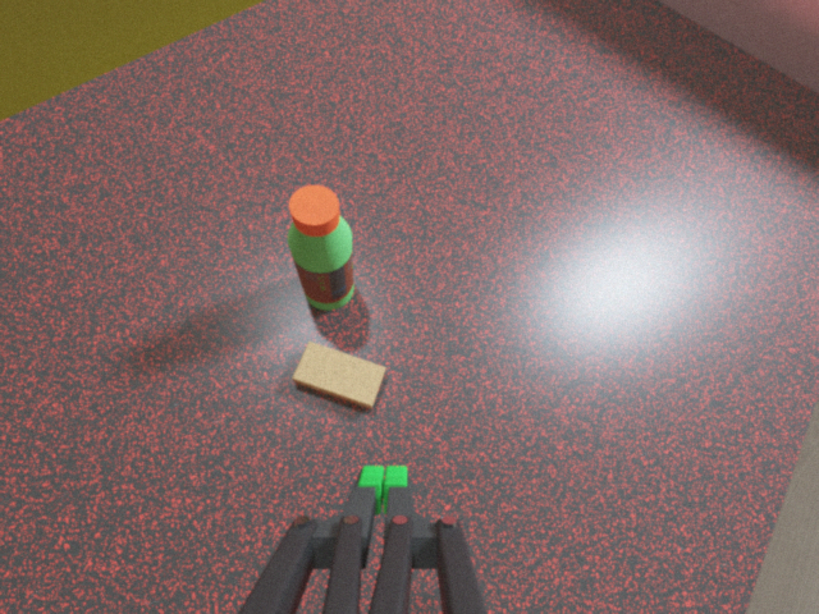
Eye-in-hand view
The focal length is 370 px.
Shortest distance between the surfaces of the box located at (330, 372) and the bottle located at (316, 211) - 3 cm
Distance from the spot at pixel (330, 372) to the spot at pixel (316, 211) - 13 cm
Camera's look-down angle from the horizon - 66 deg
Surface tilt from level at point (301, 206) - 0 deg
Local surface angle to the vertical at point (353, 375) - 90 deg
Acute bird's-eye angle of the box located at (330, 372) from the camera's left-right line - 18 deg
